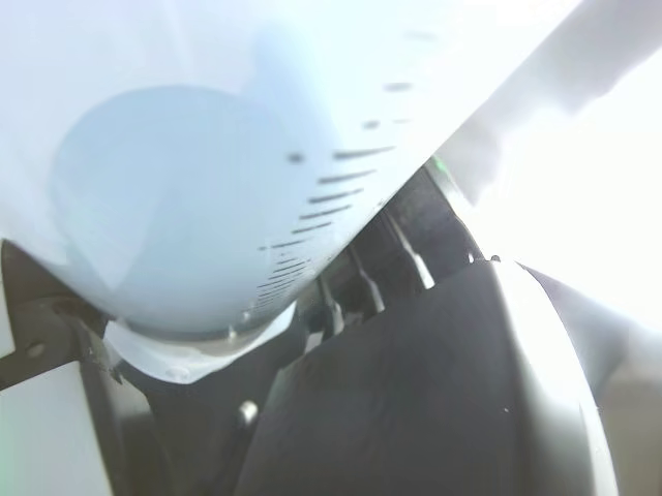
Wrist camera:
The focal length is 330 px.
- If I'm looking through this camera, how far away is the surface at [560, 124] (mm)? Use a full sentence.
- In this image, the depth of the surface at [560, 124] is roughly 377 millimetres.
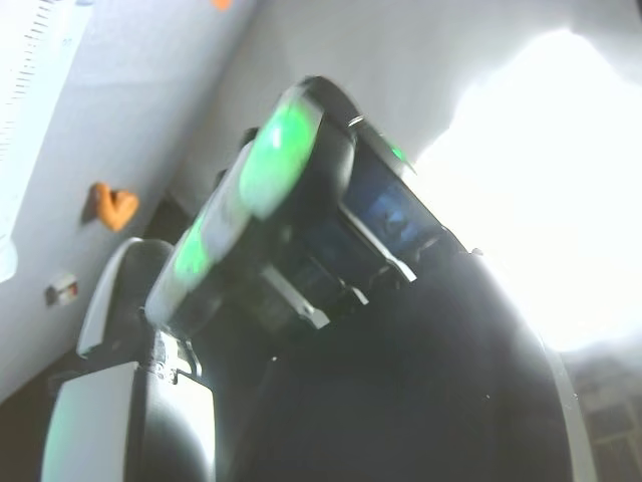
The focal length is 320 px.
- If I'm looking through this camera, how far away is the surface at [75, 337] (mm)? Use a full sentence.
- In this image, the depth of the surface at [75, 337] is roughly 584 millimetres.
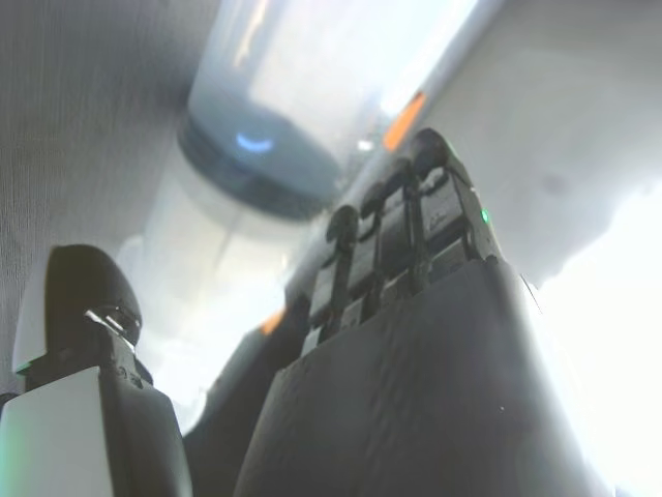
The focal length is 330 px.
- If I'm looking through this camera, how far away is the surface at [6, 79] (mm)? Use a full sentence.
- In this image, the depth of the surface at [6, 79] is roughly 93 millimetres.
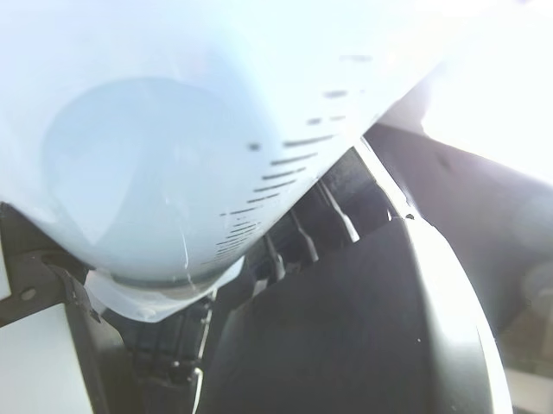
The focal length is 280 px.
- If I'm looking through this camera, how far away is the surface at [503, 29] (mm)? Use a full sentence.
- In this image, the depth of the surface at [503, 29] is roughly 313 millimetres.
